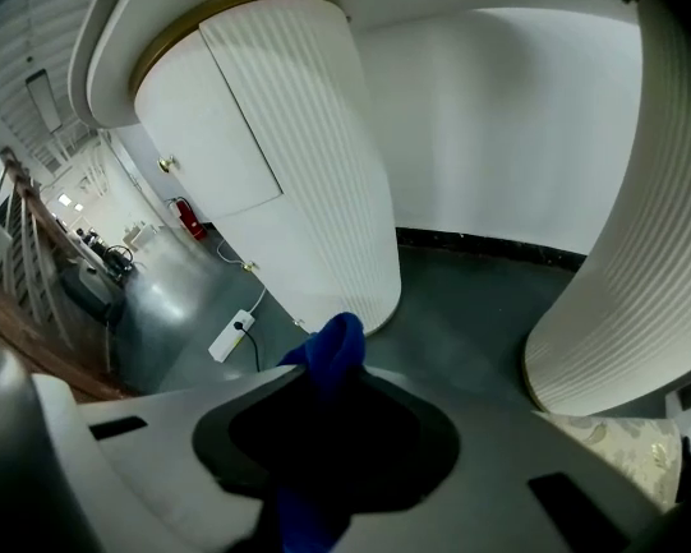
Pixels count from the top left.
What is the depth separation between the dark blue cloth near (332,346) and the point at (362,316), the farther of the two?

About 37.6 cm.

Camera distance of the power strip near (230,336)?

About 67.5 cm.

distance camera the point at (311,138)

About 19.6 cm.

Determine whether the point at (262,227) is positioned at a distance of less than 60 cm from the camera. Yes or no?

Yes.

